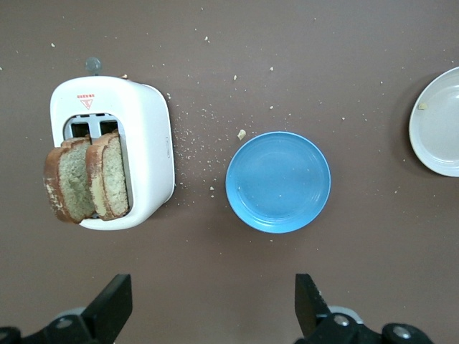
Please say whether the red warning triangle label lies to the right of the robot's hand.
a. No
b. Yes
a

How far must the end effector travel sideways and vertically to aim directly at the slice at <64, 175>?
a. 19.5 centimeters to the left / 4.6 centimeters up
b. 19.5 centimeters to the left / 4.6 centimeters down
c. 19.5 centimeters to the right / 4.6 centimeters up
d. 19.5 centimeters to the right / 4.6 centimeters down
a

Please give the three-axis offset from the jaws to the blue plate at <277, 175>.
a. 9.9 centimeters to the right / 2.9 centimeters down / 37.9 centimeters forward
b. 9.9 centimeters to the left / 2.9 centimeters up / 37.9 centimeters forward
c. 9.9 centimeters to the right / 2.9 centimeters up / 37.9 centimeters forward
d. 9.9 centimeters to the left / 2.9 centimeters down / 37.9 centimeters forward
c

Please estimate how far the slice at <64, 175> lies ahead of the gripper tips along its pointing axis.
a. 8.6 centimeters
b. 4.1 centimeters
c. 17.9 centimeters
c

